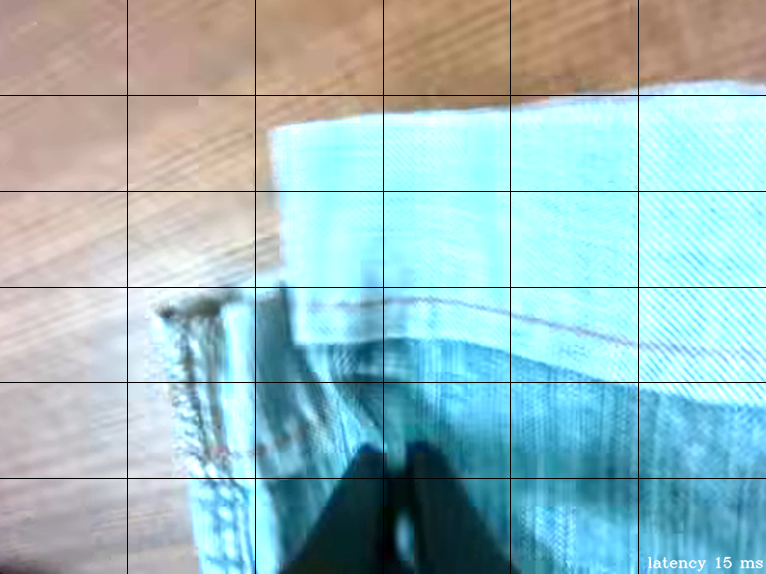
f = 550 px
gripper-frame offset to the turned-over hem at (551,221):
right 0.8 in, then up 1.8 in, then forward 0.1 in
